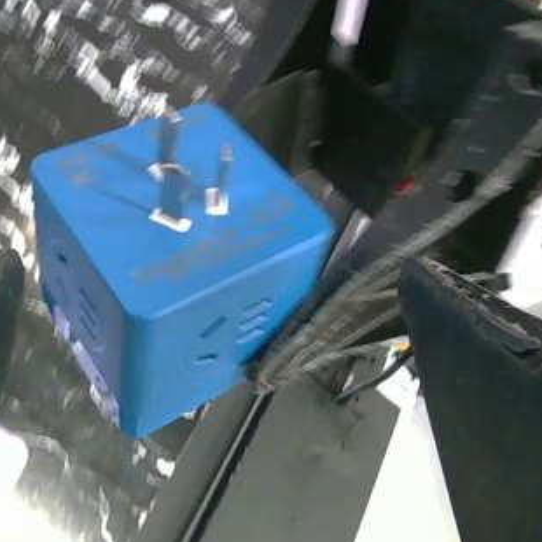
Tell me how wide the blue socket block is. 78 mm
